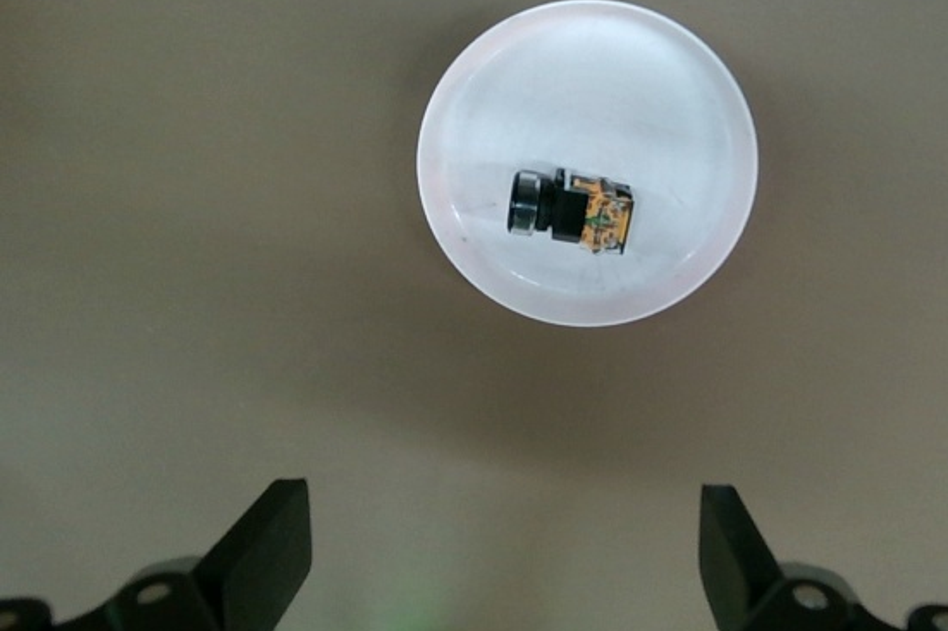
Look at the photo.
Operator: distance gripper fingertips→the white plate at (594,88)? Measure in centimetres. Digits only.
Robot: 24.9
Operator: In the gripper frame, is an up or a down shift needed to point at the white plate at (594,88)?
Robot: up
